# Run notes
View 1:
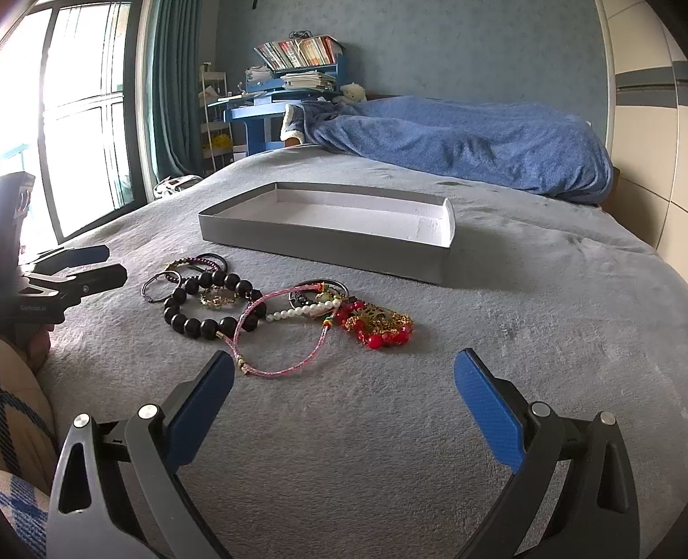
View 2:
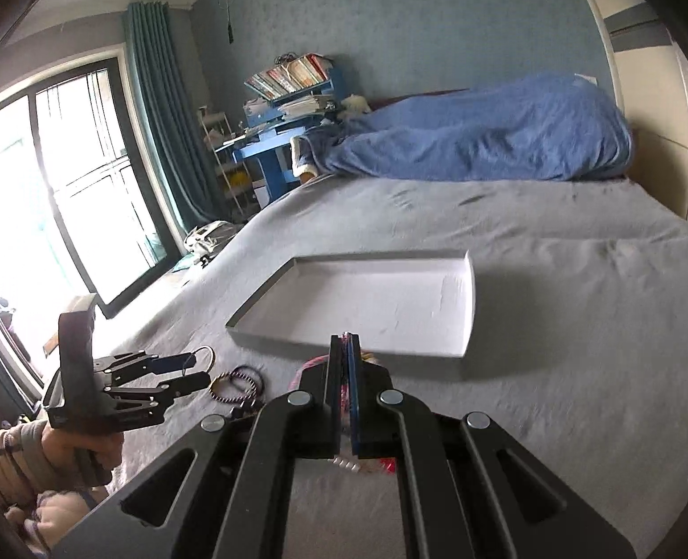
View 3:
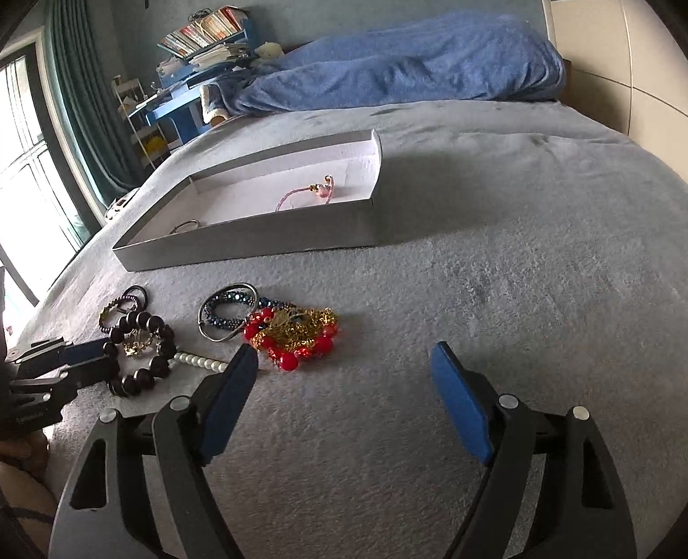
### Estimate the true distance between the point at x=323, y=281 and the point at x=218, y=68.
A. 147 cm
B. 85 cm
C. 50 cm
A.

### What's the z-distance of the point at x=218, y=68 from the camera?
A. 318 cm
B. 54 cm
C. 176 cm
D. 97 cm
D.

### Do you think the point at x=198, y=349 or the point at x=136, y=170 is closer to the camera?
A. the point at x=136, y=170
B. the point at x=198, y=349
B.

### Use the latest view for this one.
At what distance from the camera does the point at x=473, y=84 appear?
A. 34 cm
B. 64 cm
B.

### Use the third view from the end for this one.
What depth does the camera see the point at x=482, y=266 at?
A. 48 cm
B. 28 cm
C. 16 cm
B.

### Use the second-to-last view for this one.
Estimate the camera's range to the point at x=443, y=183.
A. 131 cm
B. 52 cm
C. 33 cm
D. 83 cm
D.

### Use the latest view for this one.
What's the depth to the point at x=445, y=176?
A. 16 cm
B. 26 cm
B.

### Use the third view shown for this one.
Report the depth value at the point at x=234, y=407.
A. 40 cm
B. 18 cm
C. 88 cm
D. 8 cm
D.

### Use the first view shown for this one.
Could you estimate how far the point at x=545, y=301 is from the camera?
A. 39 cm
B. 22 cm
B.

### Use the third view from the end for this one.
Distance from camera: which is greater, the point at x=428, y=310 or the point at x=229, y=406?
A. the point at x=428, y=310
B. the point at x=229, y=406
A.

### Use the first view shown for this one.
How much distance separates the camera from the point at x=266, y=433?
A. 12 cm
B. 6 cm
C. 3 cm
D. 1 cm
A.

